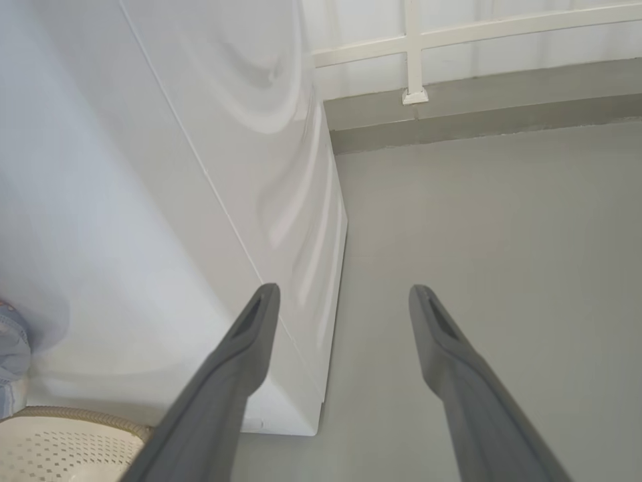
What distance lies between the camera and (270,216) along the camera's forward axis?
238 mm

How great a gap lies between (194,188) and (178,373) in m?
0.16

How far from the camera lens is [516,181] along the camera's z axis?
521mm

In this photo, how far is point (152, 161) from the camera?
0.13 m

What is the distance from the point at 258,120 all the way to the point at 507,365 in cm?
35.1

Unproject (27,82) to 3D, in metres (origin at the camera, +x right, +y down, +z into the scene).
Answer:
(-0.092, -0.050, 0.101)

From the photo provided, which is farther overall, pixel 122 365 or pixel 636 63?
pixel 636 63

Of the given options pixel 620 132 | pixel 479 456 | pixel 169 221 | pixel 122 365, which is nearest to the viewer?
pixel 479 456

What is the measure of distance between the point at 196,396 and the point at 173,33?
150 mm

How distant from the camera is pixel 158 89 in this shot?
135mm

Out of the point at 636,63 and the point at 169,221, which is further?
the point at 636,63

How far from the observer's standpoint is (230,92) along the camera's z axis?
190 millimetres

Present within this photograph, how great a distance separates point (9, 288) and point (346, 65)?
649 mm

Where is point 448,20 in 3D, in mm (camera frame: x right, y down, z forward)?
(230, -399, 573)

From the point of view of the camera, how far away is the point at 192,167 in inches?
6.10

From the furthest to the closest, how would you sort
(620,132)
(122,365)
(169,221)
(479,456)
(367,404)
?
(620,132), (367,404), (122,365), (169,221), (479,456)

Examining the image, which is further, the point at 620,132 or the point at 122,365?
the point at 620,132

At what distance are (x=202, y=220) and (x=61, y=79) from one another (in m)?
0.08

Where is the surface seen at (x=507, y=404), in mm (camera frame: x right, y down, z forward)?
(36, 32, 62)

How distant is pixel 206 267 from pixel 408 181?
0.48 m

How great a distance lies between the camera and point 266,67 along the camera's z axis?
0.24 metres

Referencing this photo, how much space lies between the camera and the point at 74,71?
101 mm

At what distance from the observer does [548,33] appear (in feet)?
1.95
